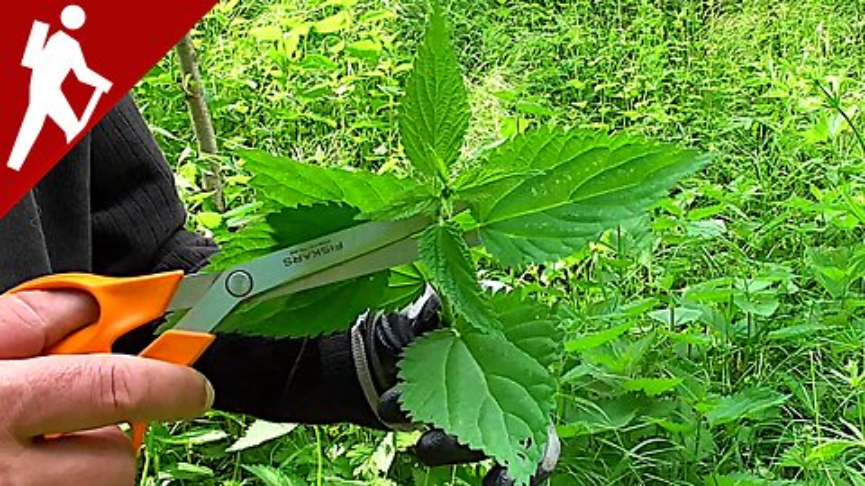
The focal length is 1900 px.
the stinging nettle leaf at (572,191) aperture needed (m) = 0.043
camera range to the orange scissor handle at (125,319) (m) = 0.739
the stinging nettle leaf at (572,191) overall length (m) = 0.082
